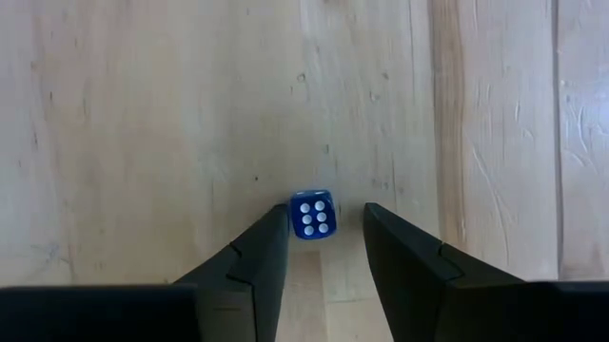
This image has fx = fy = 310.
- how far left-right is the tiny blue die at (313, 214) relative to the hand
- 8 millimetres left.
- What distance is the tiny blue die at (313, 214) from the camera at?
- 88 millimetres.
